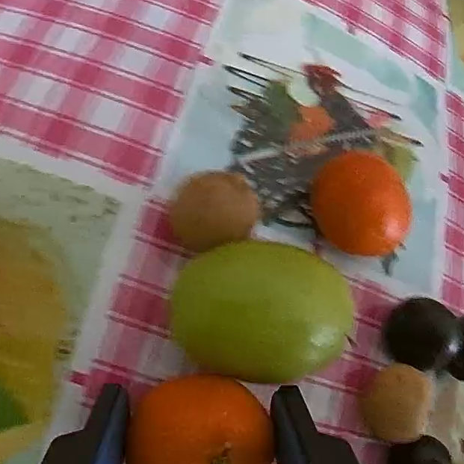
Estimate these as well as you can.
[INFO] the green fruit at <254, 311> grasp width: 0.05 meters.
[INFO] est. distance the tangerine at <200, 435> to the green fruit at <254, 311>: 0.03 meters.
